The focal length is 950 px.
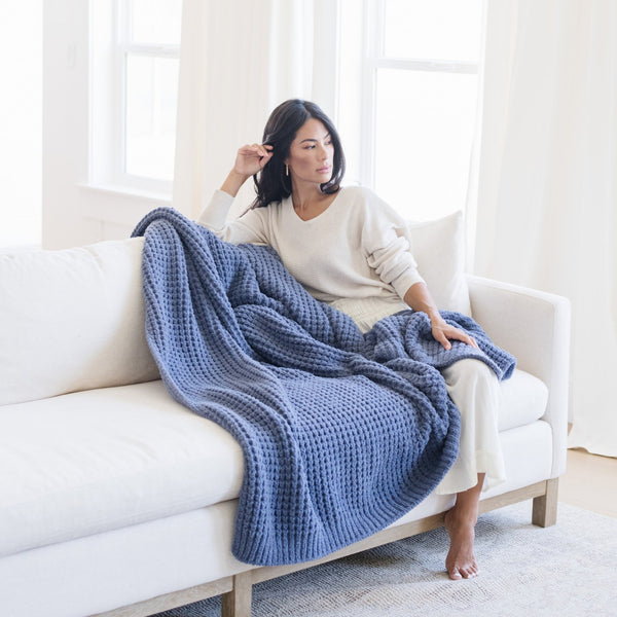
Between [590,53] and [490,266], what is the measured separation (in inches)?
30.1

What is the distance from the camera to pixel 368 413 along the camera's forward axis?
208 centimetres

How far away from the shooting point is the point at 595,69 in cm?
301

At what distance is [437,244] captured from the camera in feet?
8.86

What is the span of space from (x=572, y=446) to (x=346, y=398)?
1345 millimetres

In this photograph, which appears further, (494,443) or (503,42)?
(503,42)

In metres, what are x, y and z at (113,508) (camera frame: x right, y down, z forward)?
(-0.36, 0.37, 1.74)

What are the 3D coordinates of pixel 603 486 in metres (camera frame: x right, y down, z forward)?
(0.88, 0.53, 2.84)

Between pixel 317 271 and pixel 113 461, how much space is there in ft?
3.27

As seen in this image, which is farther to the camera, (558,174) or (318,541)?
(558,174)

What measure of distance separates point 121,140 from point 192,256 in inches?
112

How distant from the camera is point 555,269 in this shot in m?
3.16

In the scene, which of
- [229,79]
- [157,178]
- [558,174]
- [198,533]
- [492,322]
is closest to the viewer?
[198,533]

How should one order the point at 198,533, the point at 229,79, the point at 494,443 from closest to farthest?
the point at 198,533
the point at 494,443
the point at 229,79

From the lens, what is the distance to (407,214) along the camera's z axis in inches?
149

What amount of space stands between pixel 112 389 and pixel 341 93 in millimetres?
1951

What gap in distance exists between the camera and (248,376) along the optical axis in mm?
2209

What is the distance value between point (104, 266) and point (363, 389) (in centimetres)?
70

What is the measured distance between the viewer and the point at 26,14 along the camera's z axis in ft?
21.4

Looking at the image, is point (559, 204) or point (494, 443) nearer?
point (494, 443)

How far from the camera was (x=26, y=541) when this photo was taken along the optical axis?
1.64 meters

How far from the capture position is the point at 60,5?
498 centimetres

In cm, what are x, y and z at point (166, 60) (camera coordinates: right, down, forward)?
(-72, -125, 478)
